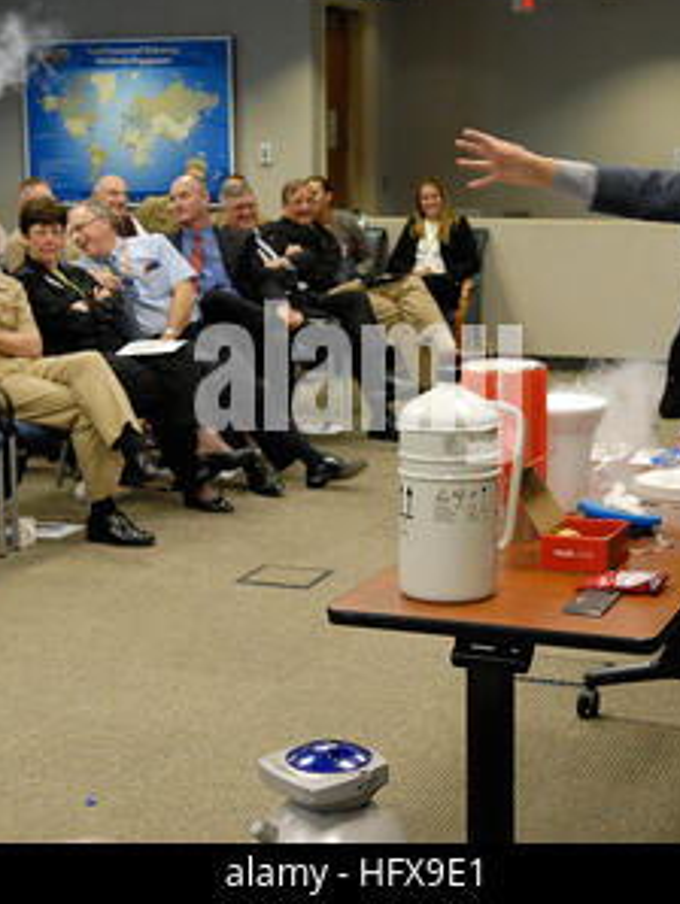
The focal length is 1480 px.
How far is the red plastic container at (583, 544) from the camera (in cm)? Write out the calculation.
Edge pixels: (538, 540), (627, 549)
True size: about 15.7 cm
Size in pixels = sqrt((627 - 538)^2 + (549 - 540)^2) = 89 px
Depth = focal length * true size / size in pixels = 1480 * 15.7 / 89 = 261.1 cm
